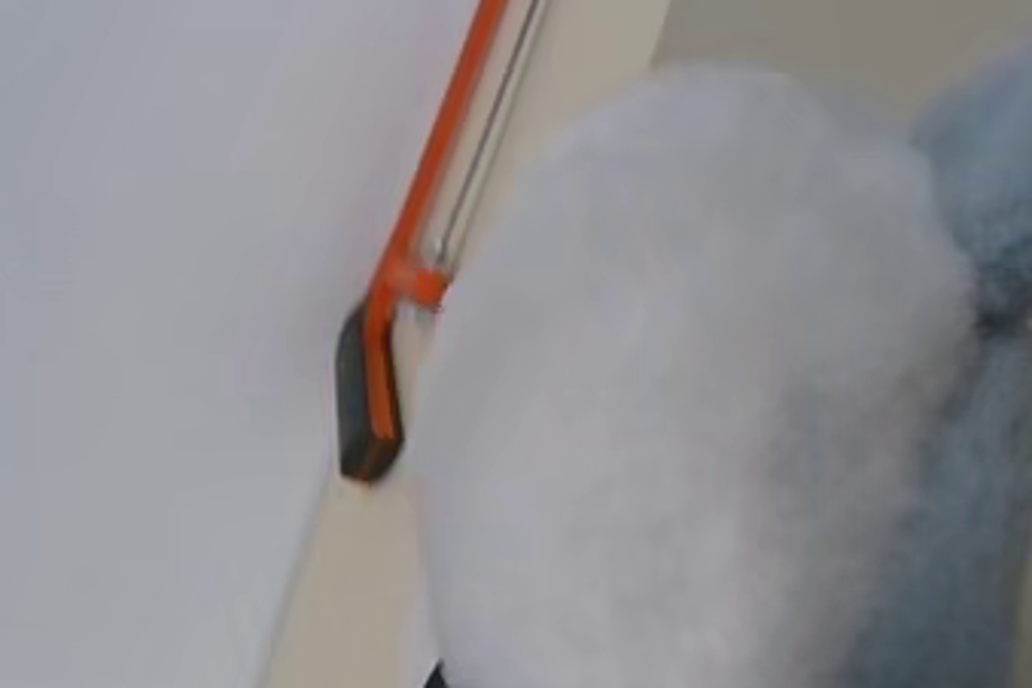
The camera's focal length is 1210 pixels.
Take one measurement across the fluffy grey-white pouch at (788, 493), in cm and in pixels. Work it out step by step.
Actual size: about 3.9 cm
Edge pixels: (434, 348), (1017, 588)
Size in the image = sqrt((1017 - 434)^2 + (588 - 348)^2) = 630 px
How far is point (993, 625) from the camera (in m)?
0.06
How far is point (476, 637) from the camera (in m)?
0.07
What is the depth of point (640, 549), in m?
0.06
